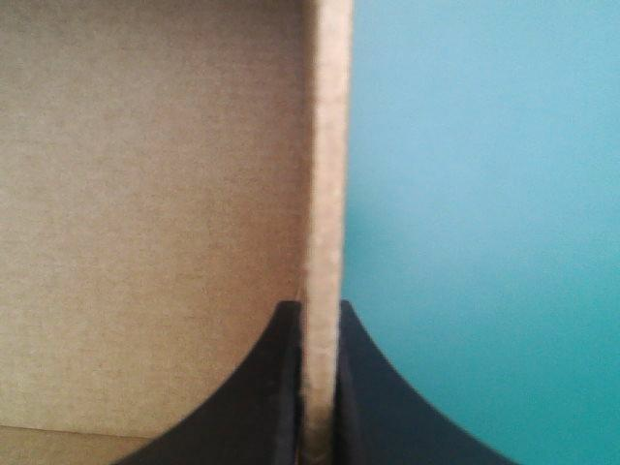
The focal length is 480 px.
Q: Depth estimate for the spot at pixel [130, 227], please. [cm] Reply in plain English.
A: It's 15.8 cm away.
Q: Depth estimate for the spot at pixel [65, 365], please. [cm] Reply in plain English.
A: It's 16.9 cm away.
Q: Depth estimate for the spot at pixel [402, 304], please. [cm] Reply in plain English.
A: It's 22.5 cm away.
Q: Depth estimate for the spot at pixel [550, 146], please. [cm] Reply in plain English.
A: It's 21.9 cm away.
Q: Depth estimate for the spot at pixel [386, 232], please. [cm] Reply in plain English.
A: It's 22.1 cm away.
